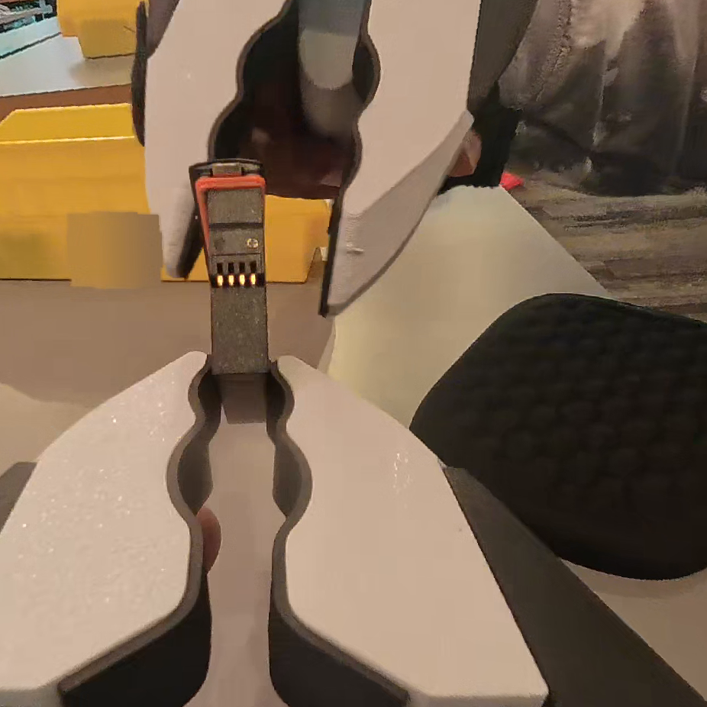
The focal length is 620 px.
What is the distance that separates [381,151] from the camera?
5.78 inches

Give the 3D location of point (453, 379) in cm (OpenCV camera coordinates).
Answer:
(4.2, 1.4, 30.4)

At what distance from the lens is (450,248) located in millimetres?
484

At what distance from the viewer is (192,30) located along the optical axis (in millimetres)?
153

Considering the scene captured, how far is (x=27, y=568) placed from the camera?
2.66 inches

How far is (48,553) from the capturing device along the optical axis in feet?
0.23

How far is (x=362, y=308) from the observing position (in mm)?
404

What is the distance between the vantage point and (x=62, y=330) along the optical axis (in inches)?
14.84

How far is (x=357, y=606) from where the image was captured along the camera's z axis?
7.1 cm

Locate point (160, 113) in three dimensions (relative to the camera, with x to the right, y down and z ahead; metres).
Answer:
(-0.048, -0.056, 0.144)

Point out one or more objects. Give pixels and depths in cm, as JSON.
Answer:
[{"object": "black battery", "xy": [237, 321], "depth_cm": 11.1}, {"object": "yellow bin", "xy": [20, 182], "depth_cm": 39.0}]
